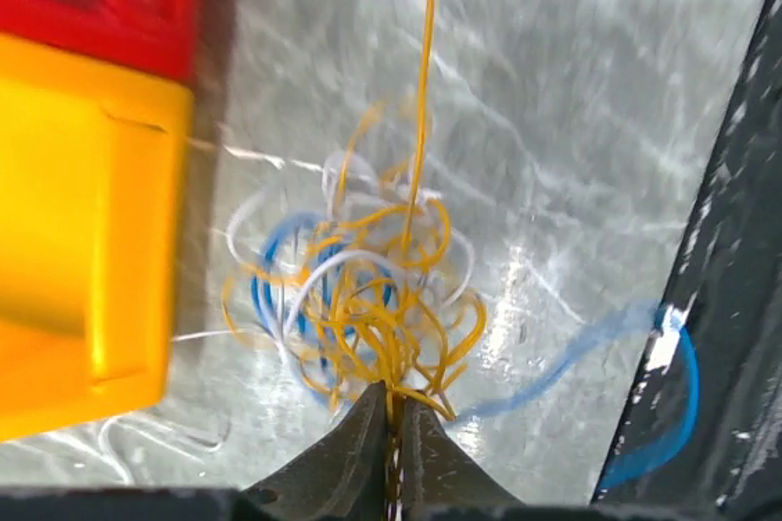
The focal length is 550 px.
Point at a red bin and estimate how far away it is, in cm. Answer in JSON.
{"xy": [147, 35], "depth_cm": 16.7}
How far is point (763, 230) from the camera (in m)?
0.23
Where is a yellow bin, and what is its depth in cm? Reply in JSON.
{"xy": [42, 128], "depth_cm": 21.1}
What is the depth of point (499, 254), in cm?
22.8
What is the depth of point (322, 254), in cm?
22.7
